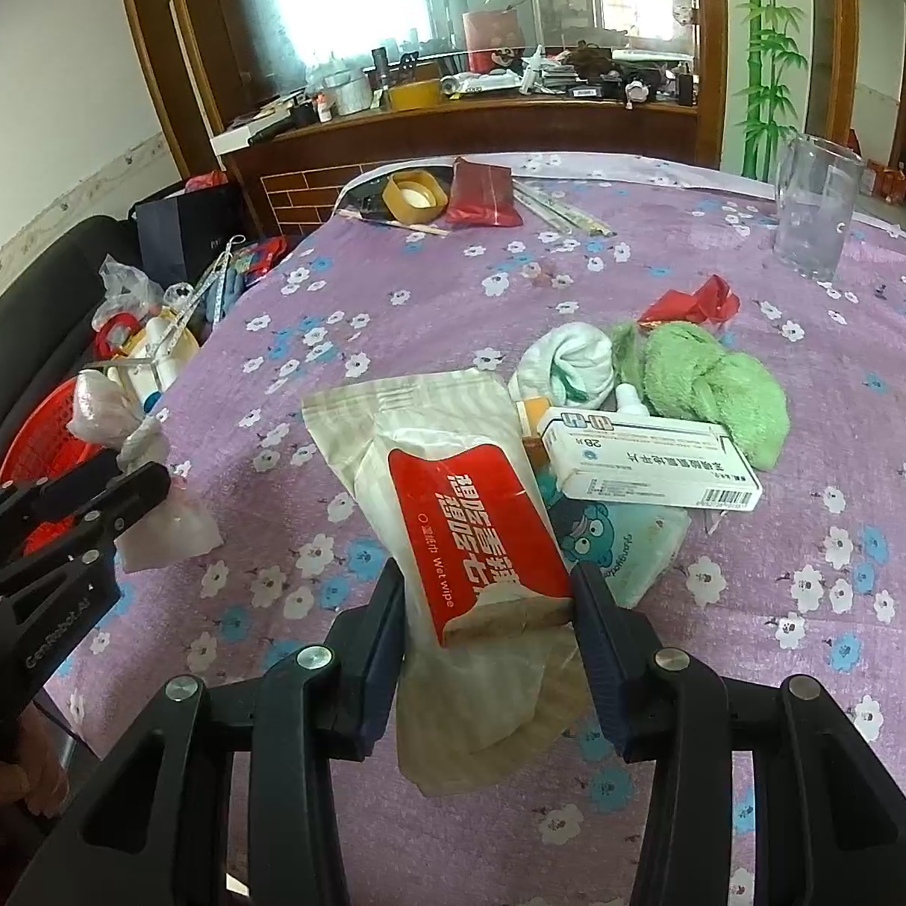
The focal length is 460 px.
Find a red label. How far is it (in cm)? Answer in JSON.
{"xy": [467, 504], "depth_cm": 12.0}
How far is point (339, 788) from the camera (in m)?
0.167
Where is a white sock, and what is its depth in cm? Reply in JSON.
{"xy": [568, 369], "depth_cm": 26.9}
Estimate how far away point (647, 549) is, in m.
0.195
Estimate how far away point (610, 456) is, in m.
0.197
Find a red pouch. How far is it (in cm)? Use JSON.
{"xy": [486, 194], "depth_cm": 48.3}
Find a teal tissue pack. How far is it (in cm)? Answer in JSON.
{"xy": [616, 533], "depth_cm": 20.2}
